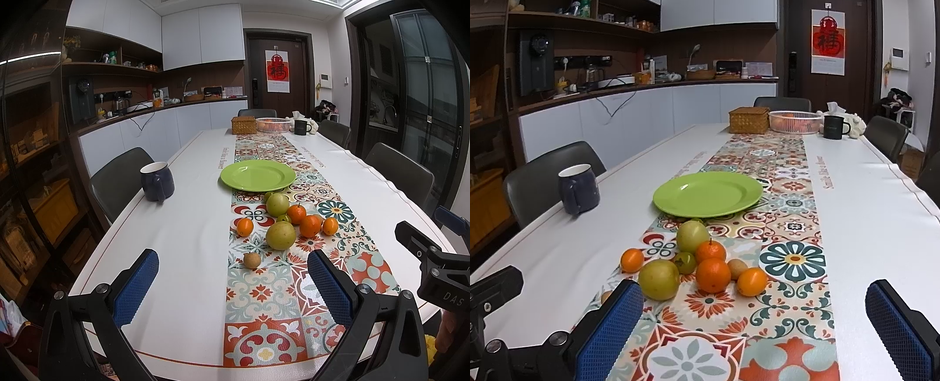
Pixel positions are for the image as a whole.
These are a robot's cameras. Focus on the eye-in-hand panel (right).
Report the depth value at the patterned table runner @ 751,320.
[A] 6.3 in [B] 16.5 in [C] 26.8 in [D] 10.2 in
D
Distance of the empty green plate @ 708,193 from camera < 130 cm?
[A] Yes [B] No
A
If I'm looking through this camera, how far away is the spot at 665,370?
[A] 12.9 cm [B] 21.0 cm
B
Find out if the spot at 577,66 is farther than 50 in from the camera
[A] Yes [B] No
A
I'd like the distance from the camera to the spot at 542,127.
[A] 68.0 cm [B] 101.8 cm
B
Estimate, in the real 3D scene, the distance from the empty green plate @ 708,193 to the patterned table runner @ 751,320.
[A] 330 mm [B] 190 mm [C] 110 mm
A
